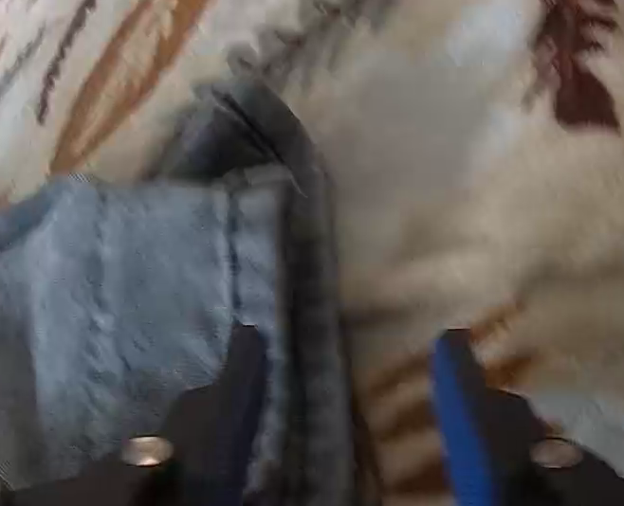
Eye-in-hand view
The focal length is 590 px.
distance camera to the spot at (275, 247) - 0.15 metres
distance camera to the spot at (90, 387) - 0.17 metres
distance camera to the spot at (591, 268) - 0.12 metres
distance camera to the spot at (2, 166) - 0.42 metres
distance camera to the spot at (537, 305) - 0.13 metres
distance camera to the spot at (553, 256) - 0.12 metres
